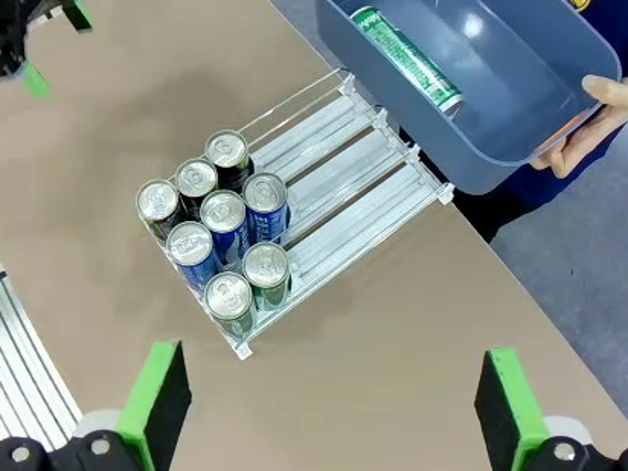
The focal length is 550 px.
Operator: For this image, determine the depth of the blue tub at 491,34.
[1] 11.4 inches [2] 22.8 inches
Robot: 2
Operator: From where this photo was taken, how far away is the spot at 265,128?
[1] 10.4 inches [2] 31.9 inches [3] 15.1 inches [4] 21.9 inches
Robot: 2
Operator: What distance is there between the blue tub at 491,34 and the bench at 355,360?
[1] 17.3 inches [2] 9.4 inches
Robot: 1
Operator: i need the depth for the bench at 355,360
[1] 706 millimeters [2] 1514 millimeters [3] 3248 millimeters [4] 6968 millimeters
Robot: 1
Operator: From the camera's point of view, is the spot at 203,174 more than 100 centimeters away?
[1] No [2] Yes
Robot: 1
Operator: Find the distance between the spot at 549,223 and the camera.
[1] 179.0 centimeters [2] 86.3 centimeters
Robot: 1
